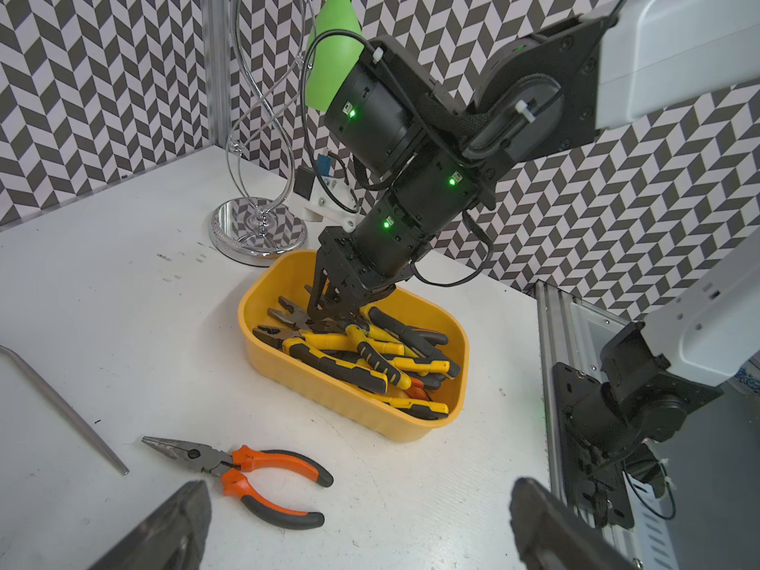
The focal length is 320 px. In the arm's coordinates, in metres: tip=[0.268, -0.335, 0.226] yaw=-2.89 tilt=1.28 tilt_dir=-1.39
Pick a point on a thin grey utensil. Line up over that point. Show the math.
Thin grey utensil: pixel (49, 391)
Where the gripper would land: below the picture
Offset right in the picture ≈ -0.227 m
Offset up in the picture ≈ 0.124 m
Picture right, in the arm's axes = (cos(yaw), sin(yaw)) = (cos(-2.89), sin(-2.89)) = (-0.969, -0.249)
Picture up, in the arm's axes = (-sin(yaw), cos(yaw)) = (0.249, -0.969)
Move = offset right × picture right + offset up × picture up = -0.227 × (-0.969, -0.249) + 0.124 × (0.249, -0.969) = (0.251, -0.064) m
Target = tip + move = (0.268, -0.335) + (0.251, -0.064) = (0.519, -0.399) m
Distance to move = √(0.251² + (-0.064)²) = 0.259 m
Lined up already (within 0.02 m)? 0.259 ≥ 0.02, so no
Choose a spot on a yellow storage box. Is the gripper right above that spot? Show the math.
Yellow storage box: pixel (330, 395)
Where the gripper would land: below the picture
Offset right in the picture ≈ 0.024 m
Offset up in the picture ≈ 0.133 m
Picture right, in the arm's axes = (cos(yaw), sin(yaw)) = (cos(-2.89), sin(-2.89)) = (-0.969, -0.249)
Picture up, in the arm's axes = (-sin(yaw), cos(yaw)) = (0.249, -0.969)
Move = offset right × picture right + offset up × picture up = 0.024 × (-0.969, -0.249) + 0.133 × (0.249, -0.969) = (0.010, -0.135) m
Target = tip + move = (0.268, -0.335) + (0.010, -0.135) = (0.278, -0.470) m
Distance to move = √(0.010² + (-0.135)²) = 0.135 m
Lined up (within 0.02 m)? 0.135 ≥ 0.02, so no
